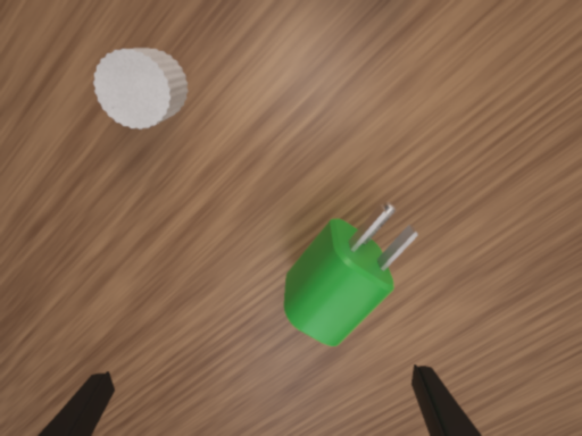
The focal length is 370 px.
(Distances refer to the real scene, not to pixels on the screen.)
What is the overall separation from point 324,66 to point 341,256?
0.062 m

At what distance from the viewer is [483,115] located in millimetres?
126

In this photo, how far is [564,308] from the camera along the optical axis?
0.522ft

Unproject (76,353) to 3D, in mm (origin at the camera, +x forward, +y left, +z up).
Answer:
(179, 104, -66)

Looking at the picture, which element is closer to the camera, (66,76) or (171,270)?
(66,76)

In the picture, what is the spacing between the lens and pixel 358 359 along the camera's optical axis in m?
0.175

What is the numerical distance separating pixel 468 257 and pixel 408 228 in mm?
45

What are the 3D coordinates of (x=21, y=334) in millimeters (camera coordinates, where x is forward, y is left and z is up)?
(175, 128, -55)

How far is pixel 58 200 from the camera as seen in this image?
14.4cm

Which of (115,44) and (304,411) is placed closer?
(115,44)

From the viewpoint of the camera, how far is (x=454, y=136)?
12.9cm

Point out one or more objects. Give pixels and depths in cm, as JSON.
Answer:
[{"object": "plug", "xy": [342, 277], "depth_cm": 11.5}, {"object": "cap", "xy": [140, 86], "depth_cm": 10.8}]

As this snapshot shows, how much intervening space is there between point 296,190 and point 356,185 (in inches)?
0.89

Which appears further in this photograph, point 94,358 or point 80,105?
point 94,358

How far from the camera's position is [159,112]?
0.111m

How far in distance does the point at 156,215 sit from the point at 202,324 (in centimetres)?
5.6

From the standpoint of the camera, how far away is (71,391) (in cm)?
19.0

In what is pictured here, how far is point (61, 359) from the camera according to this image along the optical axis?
181mm
